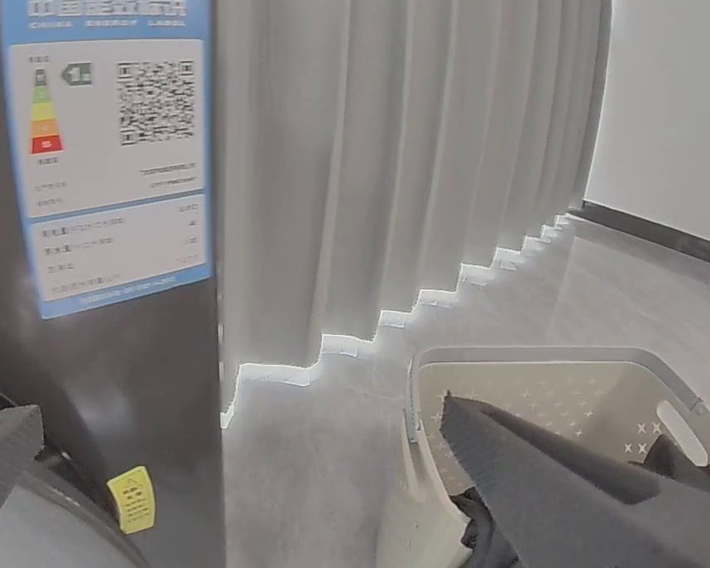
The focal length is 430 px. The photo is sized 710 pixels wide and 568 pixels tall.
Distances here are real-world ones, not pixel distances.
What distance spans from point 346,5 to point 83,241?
2.245ft

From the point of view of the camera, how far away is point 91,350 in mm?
140

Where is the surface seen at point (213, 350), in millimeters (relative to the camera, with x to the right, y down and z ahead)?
(-63, 32, 191)

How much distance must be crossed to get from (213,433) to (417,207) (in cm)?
94.3

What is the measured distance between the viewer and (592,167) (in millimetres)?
2072

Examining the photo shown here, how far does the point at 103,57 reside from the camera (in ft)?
0.324

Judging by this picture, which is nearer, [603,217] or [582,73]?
[582,73]

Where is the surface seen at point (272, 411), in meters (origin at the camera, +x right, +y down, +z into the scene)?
(-0.161, 0.268, 0.890)

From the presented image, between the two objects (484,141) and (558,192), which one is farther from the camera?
(558,192)

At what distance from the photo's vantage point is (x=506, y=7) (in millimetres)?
1096

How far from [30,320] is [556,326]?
1369 millimetres

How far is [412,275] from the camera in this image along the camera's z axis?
46.71 inches

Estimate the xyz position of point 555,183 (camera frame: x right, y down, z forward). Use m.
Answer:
(0.852, -0.385, 1.763)

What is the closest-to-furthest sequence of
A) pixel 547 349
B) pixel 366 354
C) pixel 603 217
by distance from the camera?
pixel 547 349 → pixel 366 354 → pixel 603 217

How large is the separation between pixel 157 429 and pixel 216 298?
0.068 meters

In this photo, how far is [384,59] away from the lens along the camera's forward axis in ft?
2.587

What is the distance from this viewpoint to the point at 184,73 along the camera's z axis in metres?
0.119

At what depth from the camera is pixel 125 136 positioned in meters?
0.115

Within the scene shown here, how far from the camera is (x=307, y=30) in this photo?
0.638 metres

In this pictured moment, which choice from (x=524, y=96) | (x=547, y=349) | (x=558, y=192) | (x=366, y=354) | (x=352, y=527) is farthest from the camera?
(x=558, y=192)

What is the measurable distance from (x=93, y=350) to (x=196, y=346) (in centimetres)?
4.4

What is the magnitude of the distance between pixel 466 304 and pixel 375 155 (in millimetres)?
645
